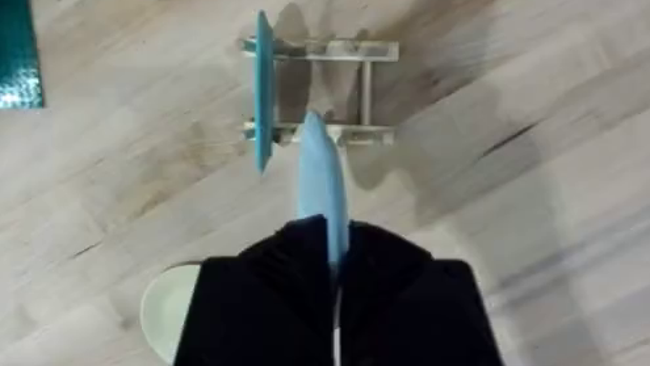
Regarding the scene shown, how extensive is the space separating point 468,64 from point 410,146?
0.081m

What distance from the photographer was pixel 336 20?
39.8cm

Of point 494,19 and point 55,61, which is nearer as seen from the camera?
point 494,19

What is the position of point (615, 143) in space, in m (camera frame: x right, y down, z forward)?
(0.241, -0.033, 0.396)

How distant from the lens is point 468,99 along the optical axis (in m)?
0.400

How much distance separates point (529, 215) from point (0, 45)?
486 mm

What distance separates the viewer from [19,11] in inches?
16.52

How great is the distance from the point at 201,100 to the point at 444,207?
0.763 ft

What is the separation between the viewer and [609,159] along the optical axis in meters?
0.399

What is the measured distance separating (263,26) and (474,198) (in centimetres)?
22.9

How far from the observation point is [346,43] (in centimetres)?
39.1

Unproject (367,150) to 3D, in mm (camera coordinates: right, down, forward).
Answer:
(36, -28, 418)

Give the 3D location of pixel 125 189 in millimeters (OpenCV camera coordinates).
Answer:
(-185, 6, 448)

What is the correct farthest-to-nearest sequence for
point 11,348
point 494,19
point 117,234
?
point 11,348 → point 117,234 → point 494,19

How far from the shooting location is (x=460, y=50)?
0.393 metres

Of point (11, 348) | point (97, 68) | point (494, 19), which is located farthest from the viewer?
point (11, 348)

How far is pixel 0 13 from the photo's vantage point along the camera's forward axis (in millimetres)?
421

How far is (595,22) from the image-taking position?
1.244 feet

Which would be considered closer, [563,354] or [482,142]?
[482,142]

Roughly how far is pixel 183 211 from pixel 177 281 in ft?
0.228

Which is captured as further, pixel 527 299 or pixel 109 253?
pixel 109 253

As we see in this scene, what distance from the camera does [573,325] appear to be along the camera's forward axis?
17.00 inches

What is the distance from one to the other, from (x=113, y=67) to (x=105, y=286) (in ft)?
0.690
